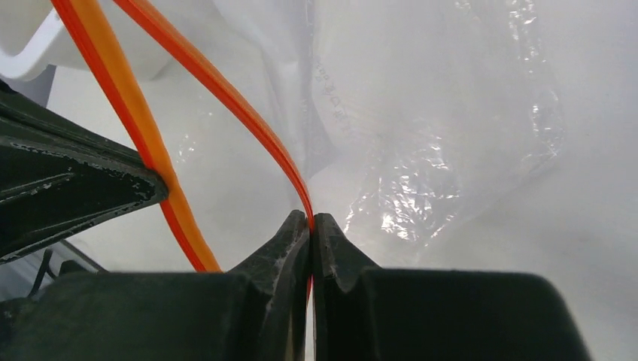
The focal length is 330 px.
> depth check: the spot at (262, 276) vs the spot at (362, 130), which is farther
spot at (362, 130)
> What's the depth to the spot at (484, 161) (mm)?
277
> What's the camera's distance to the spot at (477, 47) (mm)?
278
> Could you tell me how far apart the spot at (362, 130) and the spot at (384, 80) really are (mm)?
51
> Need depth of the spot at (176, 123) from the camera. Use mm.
403
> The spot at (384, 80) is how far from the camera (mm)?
308
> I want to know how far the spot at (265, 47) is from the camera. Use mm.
354
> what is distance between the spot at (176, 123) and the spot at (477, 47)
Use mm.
340
